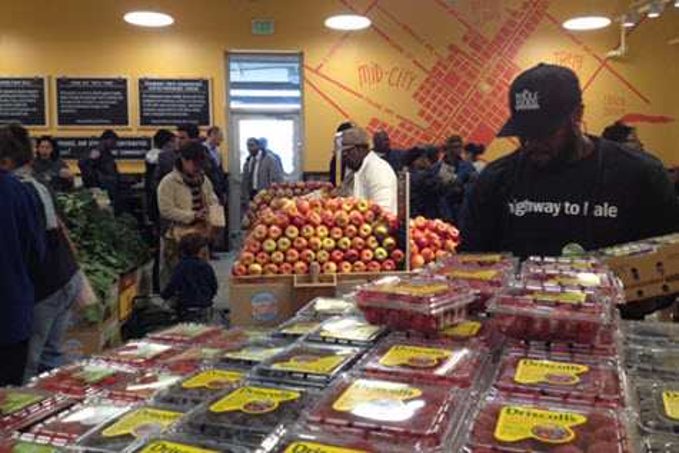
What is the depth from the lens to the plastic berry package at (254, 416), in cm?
106.9
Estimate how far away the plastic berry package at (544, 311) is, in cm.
139.3
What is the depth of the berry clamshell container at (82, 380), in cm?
145.2
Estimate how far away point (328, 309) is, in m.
1.823
